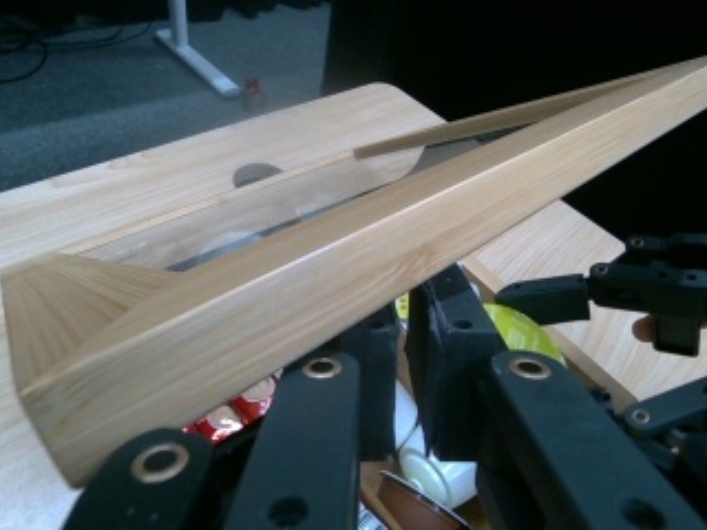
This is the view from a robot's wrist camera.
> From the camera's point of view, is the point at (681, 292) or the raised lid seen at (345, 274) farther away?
The more distant is the point at (681, 292).
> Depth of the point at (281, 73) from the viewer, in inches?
Depth: 75.6 in.
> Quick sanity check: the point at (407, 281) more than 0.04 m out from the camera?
yes
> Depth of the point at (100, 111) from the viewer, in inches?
Close to 60.3 in.
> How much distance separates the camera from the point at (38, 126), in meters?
Around 1.418 m.
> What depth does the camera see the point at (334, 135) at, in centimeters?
Roughly 49.2 cm from the viewpoint.
